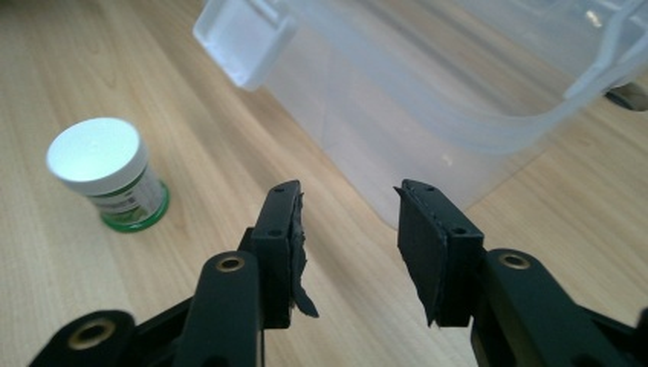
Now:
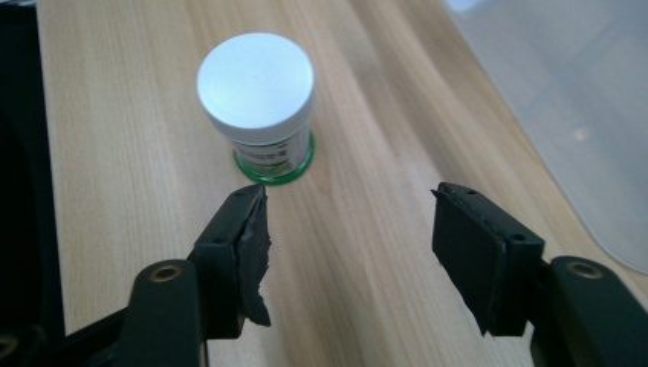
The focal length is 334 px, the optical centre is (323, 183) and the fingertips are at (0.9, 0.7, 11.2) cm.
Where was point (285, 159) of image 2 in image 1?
[137, 205]
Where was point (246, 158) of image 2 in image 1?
[104, 210]
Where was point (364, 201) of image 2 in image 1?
[212, 228]
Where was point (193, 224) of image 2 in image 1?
[64, 276]
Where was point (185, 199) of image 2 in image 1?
[56, 258]
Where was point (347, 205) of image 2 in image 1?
[199, 234]
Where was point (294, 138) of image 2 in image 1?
[137, 185]
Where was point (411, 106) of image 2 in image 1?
[244, 154]
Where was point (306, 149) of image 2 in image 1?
[158, 197]
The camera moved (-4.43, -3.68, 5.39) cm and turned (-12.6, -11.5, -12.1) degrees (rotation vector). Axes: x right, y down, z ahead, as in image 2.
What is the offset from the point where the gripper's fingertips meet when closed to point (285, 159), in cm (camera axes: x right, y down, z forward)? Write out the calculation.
Same point in image 1: (137, 205)
Lens distortion: small
With the camera's turn undone = (137, 205) rotated by (12.6, 11.5, 12.1) degrees = (221, 102)
Disparity in x = 221 - 285 = -64 px
Pixels from centre = 221 - 323 = -102 px
Depth = (focal length × move right - pixels from centre × move ahead) / disparity = (334 × (-4.43) - (-102) × 5.39) / (-64) = (-1479.62 - (-549.78)) / (-64) = -929.84 / (-64) = 14.5 cm
Right of the camera = (x - centre x) × depth / focal length = (285 - 323) × 14.5 / 334 = -1.6 cm
Down from the camera = (y - centre y) × depth / focal length = (159 - 183) × 14.5 / 334 = -1.0 cm
From the fingertips = (right, down, depth) - fingertips = (-1.6, -1.0, 14.5) - (0.9, 0.7, 11.2) = (-2.5, -1.7, 3.3) cm
Between the fingers? no
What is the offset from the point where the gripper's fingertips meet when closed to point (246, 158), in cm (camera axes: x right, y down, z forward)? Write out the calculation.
Same point in image 1: (104, 210)
Lens distortion: small
With the camera's turn undone = (104, 210) rotated by (12.6, 11.5, 12.1) degrees = (193, 101)
Disparity in y = 101 - 158 = -57 px
Pixels from centre = 101 - 183 = -82 px
Depth = (focal length × move down - pixels from centre × move ahead) / disparity = (334 × (-3.68) - (-82) × 5.39) / (-57) = (-1229.12 - (-441.98)) / (-57) = -787.14 / (-57) = 13.8 cm
Right of the camera = (x - centre x) × depth / focal length = (246 - 323) × 13.8 / 334 = -3.2 cm
Down from the camera = (y - centre y) × depth / focal length = (158 - 183) × 13.8 / 334 = -1.0 cm
From the fingertips = (right, down, depth) - fingertips = (-3.2, -1.0, 13.8) - (0.9, 0.7, 11.2) = (-4.1, -1.7, 2.6) cm
Between the fingers? no
